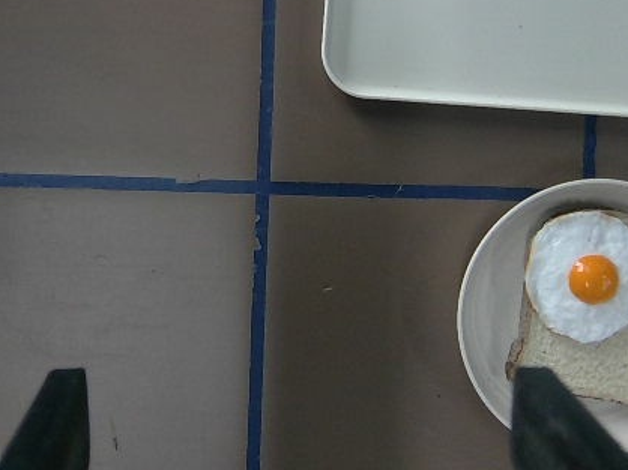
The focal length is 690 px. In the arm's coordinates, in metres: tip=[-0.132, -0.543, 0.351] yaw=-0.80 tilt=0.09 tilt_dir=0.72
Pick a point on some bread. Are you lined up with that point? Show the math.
Bread: at (618, 370)
Spot straight below the gripper: (255, 206)
Offset right in the image ~ 0.258 m
Offset up in the image ~ -0.119 m
Image right, in the arm's axes = (cos(yaw), sin(yaw)) = (cos(-0.80), sin(-0.80)) = (0.697, -0.717)
Image up, in the arm's axes = (-sin(yaw), cos(yaw)) = (0.717, 0.697)
Move = offset right * image right + offset up * image up = 0.258 * (0.697, -0.717) + (-0.119) * (0.717, 0.697) = (0.095, -0.268) m
Target = tip + move = (-0.132, -0.543) + (0.095, -0.268) = (-0.037, -0.811) m
Length of the move = sqrt(0.095**2 + (-0.268)**2) = 0.284 m
Lined up (within 0.02 m)? 0.284 >= 0.02, so no
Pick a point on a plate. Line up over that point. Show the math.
Plate: at (492, 292)
Spot straight below the gripper: (255, 206)
Offset right in the image ~ 0.171 m
Offset up in the image ~ -0.064 m
Image right, in the arm's axes = (cos(yaw), sin(yaw)) = (cos(-0.80), sin(-0.80)) = (0.697, -0.717)
Image up, in the arm's axes = (-sin(yaw), cos(yaw)) = (0.717, 0.697)
Move = offset right * image right + offset up * image up = 0.171 * (0.697, -0.717) + (-0.064) * (0.717, 0.697) = (0.073, -0.167) m
Target = tip + move = (-0.132, -0.543) + (0.073, -0.167) = (-0.059, -0.710) m
Length of the move = sqrt(0.073**2 + (-0.167)**2) = 0.182 m
Lined up already (within 0.02 m)? 0.182 >= 0.02, so no
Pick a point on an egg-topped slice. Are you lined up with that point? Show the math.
Egg-topped slice: at (591, 265)
Spot straight below the gripper: (255, 206)
Offset right in the image ~ 0.231 m
Offset up in the image ~ -0.040 m
Image right, in the arm's axes = (cos(yaw), sin(yaw)) = (cos(-0.80), sin(-0.80)) = (0.697, -0.717)
Image up, in the arm's axes = (-sin(yaw), cos(yaw)) = (0.717, 0.697)
Move = offset right * image right + offset up * image up = 0.231 * (0.697, -0.717) + (-0.040) * (0.717, 0.697) = (0.132, -0.194) m
Target = tip + move = (-0.132, -0.543) + (0.132, -0.194) = (0.000, -0.737) m
Length of the move = sqrt(0.132**2 + (-0.194)**2) = 0.235 m
Lined up (within 0.02 m)? 0.235 >= 0.02, so no
